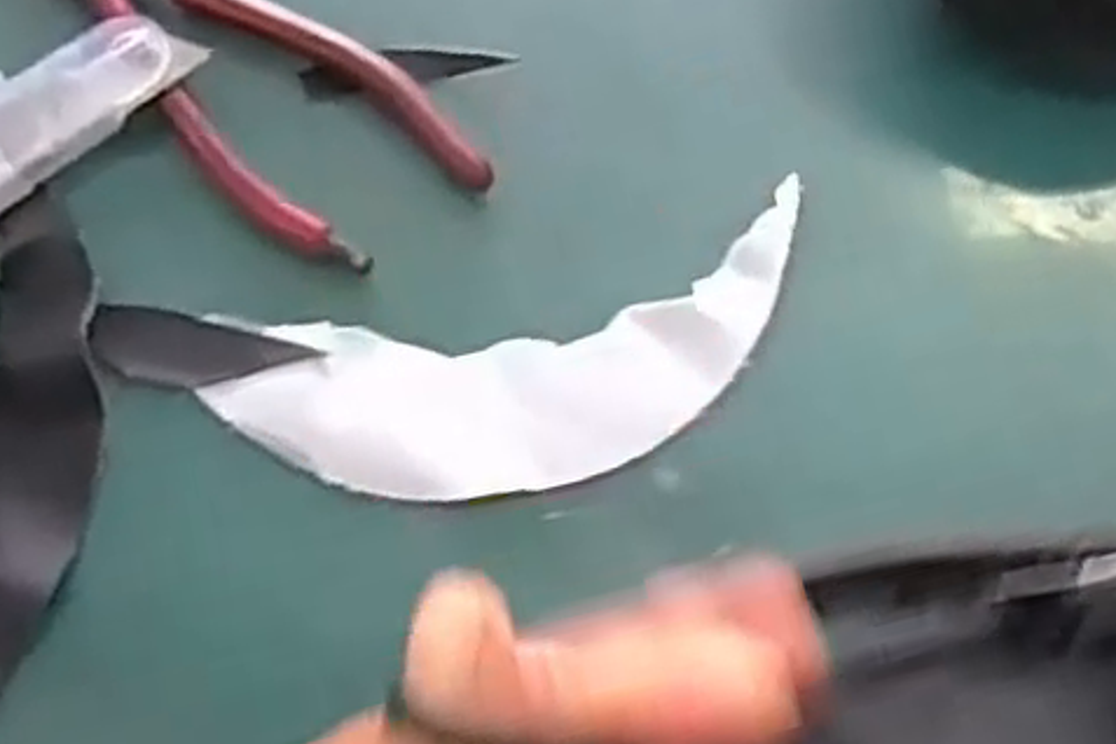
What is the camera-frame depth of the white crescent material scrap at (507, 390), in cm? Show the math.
Edges: (196, 398), (796, 223)
Actual span across the line of sight ≈ 15.4 cm
Apparent span = √((796 - 196)² + (398 - 223)²) = 625 px
Focal length ≈ 1450 px
Depth = focal length · actual span / apparent span = 1450 · 15.4 / 625 = 35.7 cm
